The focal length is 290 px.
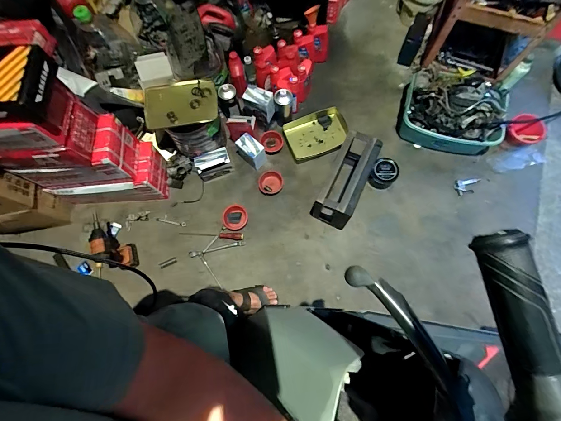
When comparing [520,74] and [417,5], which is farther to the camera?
[417,5]

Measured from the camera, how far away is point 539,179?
4.723 ft

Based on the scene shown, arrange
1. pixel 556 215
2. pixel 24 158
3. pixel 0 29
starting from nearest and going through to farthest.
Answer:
pixel 24 158, pixel 0 29, pixel 556 215

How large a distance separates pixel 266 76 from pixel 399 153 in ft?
2.52

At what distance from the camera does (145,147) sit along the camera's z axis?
1318mm

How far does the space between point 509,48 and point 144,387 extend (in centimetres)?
197.8

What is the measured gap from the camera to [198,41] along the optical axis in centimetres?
117.7

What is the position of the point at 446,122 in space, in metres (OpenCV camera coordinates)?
(0.766, -0.405, 1.316)

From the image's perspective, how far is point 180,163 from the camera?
56.58 inches

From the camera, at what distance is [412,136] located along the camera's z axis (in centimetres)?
145.8

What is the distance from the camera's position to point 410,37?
1656 millimetres

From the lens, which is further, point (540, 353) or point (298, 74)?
point (298, 74)

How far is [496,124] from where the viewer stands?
1335 millimetres

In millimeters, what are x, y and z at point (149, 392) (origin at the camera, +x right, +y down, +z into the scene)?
(-108, 150, 236)

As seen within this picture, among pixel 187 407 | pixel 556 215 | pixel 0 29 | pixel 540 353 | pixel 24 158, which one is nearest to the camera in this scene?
pixel 540 353

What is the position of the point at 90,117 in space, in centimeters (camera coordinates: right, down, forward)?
(-70.9, -34.8, 106.8)

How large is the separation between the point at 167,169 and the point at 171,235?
331 millimetres

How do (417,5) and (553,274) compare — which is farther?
(417,5)

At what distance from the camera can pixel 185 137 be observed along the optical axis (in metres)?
1.26

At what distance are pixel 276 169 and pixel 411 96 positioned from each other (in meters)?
0.74

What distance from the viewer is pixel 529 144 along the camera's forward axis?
144.8 cm

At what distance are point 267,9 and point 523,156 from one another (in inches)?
59.96

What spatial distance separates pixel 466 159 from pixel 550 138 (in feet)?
1.60
